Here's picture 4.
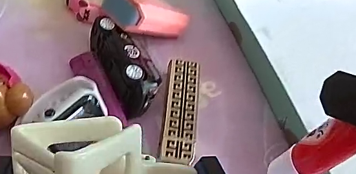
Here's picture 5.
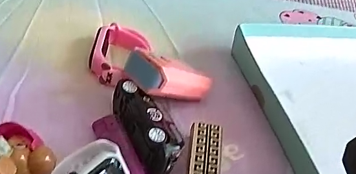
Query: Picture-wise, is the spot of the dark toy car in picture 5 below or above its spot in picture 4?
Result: below
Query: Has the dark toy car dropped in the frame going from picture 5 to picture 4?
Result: no
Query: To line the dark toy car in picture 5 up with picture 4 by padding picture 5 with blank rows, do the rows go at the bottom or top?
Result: bottom
